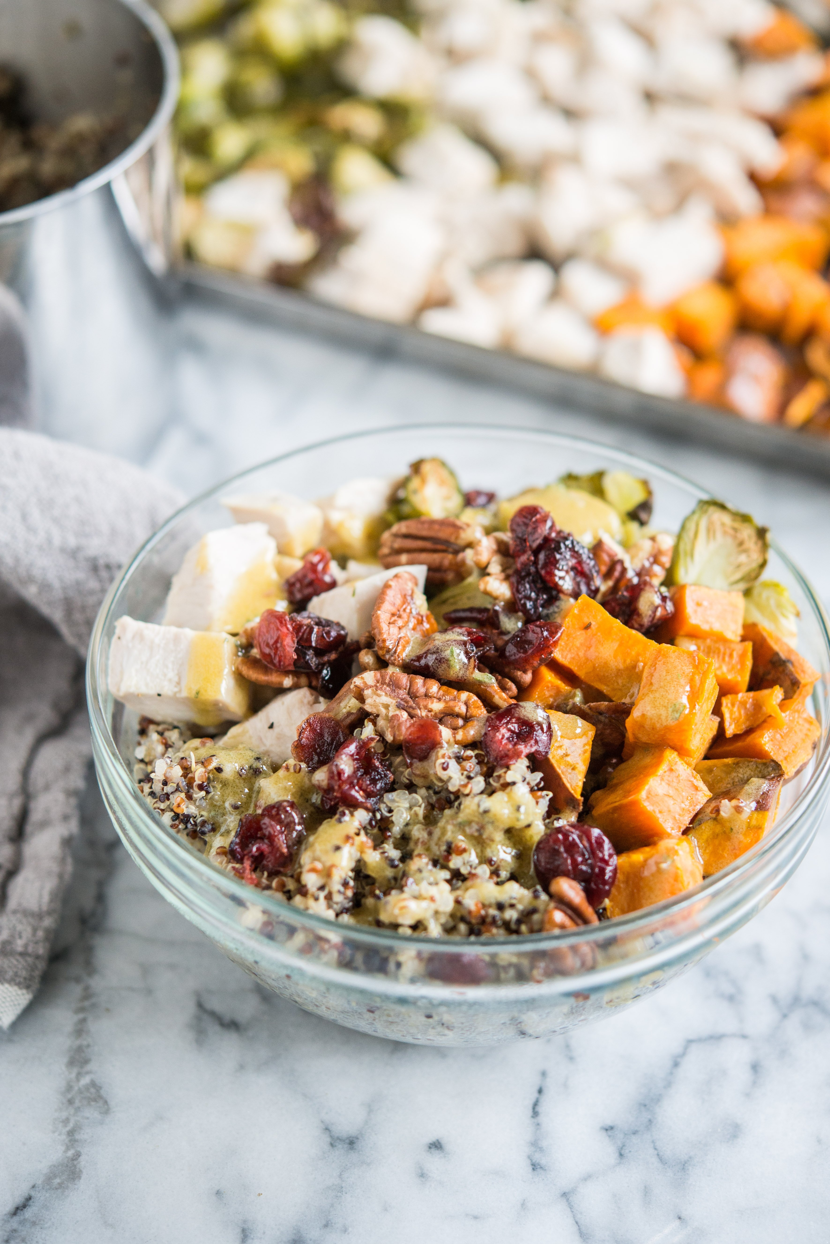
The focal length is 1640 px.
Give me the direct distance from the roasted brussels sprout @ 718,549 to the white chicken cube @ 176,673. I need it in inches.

~5 in.

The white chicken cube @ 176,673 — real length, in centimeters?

~3 cm.

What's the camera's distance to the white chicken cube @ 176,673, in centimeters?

~33 cm.

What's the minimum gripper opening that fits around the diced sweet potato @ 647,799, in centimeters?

~2 cm.

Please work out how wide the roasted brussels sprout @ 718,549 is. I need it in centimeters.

~2 cm.

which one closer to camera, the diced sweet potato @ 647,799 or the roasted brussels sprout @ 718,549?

The diced sweet potato.

